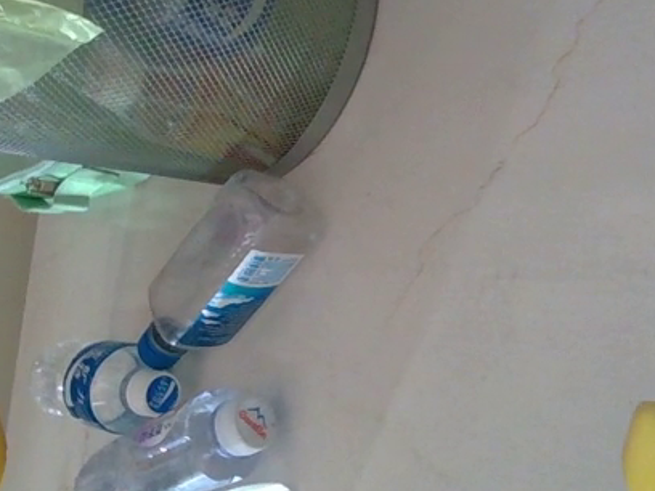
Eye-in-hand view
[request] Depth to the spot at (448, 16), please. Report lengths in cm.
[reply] I'd say 32.9 cm.
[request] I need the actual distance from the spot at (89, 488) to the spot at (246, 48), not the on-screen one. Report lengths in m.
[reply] About 0.316 m.
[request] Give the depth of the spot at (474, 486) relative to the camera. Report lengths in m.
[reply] Roughly 0.288 m.
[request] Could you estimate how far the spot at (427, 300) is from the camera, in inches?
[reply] It's roughly 12.5 in from the lens.
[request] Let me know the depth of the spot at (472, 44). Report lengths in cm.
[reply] I'd say 31.6 cm.
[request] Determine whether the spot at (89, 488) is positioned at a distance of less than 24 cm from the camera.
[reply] no
